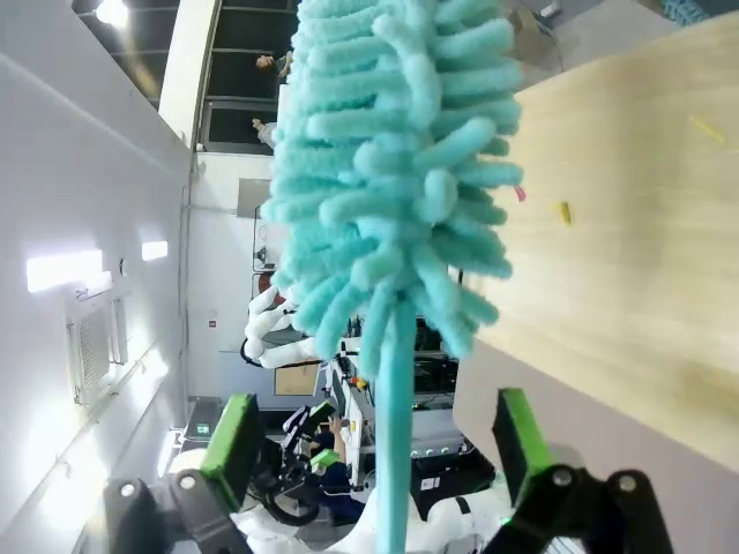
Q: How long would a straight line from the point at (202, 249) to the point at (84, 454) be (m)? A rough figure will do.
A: 3.88 m.
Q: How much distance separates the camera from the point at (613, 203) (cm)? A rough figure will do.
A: 20 cm.
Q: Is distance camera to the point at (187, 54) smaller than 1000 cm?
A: Yes.
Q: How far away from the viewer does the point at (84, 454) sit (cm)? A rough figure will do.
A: 217 cm.
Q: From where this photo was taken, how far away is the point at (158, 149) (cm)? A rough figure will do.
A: 382 cm.
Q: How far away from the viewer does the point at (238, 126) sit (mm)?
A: 5363 mm.
